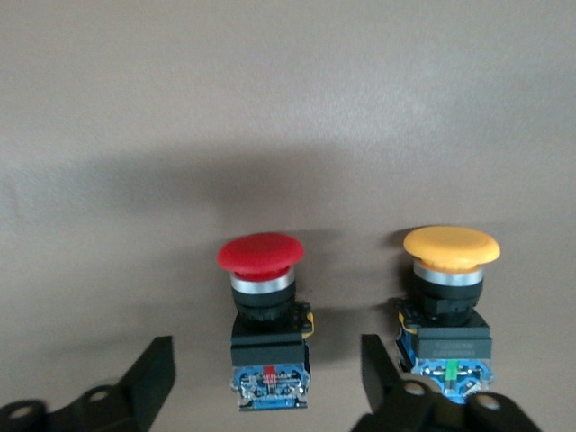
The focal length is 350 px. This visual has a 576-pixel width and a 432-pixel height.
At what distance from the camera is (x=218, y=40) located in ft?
0.505

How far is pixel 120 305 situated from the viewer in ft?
0.590

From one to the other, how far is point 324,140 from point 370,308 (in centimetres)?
8.7

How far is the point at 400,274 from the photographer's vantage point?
174 mm

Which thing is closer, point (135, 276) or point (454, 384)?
point (454, 384)

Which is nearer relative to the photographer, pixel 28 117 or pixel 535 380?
pixel 28 117

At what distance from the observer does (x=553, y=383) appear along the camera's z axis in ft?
0.603

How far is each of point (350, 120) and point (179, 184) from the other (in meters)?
0.086

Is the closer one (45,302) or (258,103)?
(258,103)

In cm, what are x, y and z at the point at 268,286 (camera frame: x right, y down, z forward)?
(-0.9, 2.9, 14.8)

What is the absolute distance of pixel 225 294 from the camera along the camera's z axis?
0.178 metres

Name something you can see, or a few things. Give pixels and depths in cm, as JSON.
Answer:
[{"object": "orange-capped button", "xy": [451, 297], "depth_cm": 14.6}, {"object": "red-capped button", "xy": [265, 315], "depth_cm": 15.2}]

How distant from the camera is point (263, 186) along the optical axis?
6.56 inches

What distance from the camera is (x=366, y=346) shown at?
0.456ft

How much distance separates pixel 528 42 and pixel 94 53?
193mm

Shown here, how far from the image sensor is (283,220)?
0.170 metres

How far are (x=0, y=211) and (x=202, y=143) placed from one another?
0.354 feet

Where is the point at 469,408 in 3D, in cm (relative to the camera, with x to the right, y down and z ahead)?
(5.0, 5.3, 9.6)
